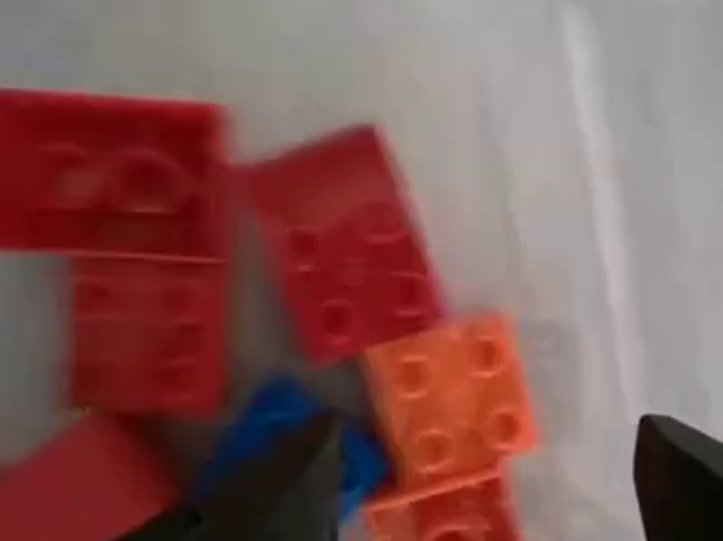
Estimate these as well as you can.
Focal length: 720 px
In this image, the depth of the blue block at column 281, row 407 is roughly 0.154m.
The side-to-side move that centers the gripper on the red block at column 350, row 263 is 0.026m to the left.
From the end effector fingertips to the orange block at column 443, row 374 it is 0.044m.
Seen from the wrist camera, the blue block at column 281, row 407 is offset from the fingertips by 0.041m to the left.
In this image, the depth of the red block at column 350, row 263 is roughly 0.152m.
